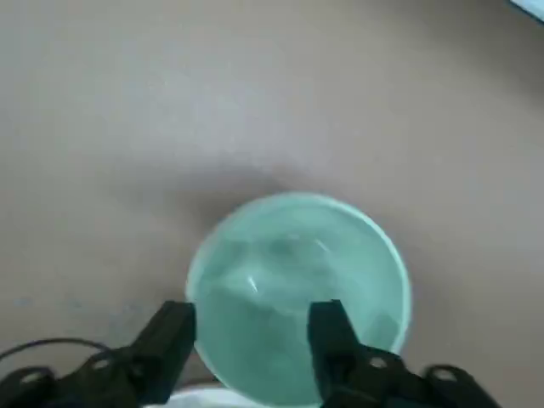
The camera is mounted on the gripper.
> the depth at the green bowl at pixel 297,294? Answer in mm. Just the number.
216
> Check whether the distance from the camera to point 217,21 exceeds 400 mm. True or false?
False.
> Give me the depth of point 508,21. Answer in mm. Just the number.
223
